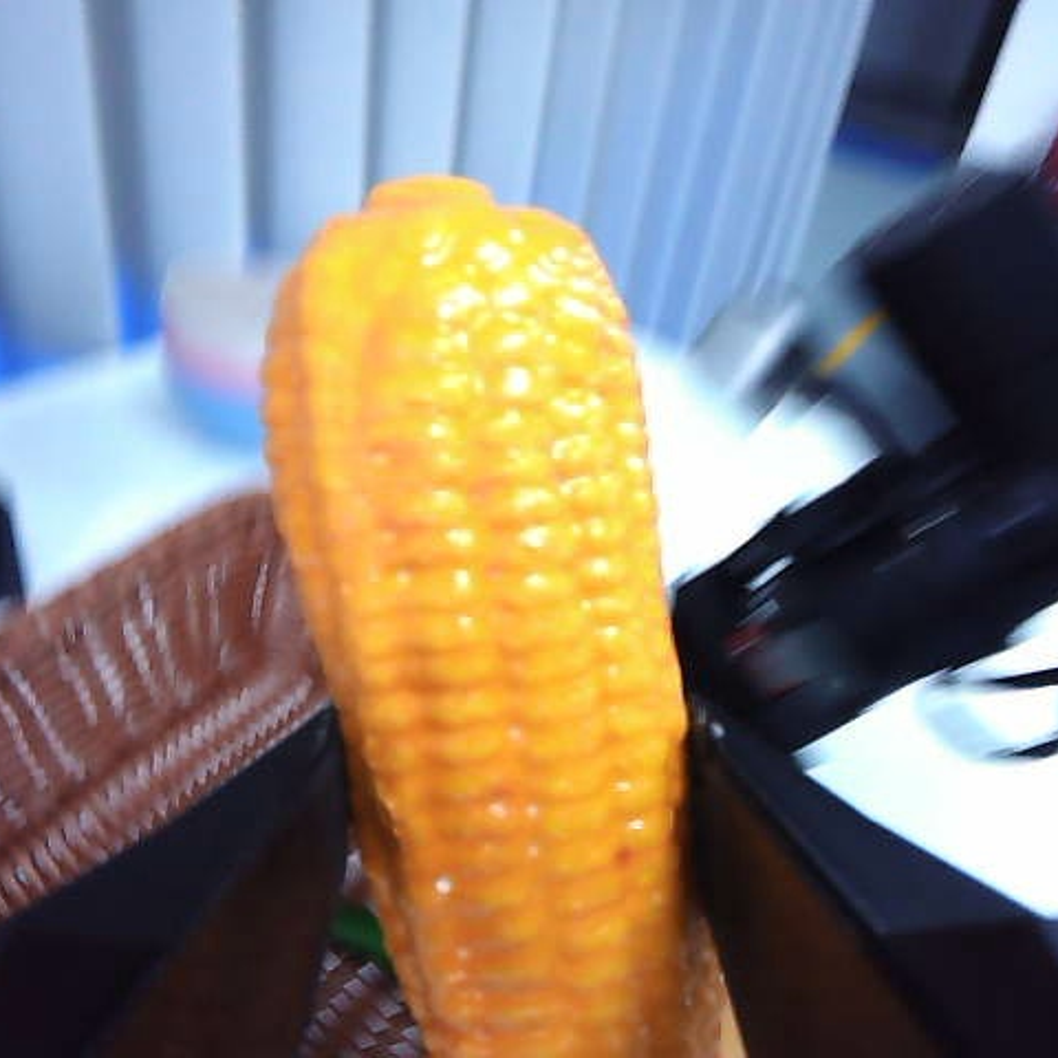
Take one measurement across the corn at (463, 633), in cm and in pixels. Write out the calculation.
Real size: about 4.3 cm
Endpoints: (320, 655), (668, 603)
Size in the image = sqrt((668 - 320)^2 + (655 - 603)^2) = 352 px
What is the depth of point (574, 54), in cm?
117.2
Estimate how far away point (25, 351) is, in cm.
81.3
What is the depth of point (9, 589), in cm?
56.7
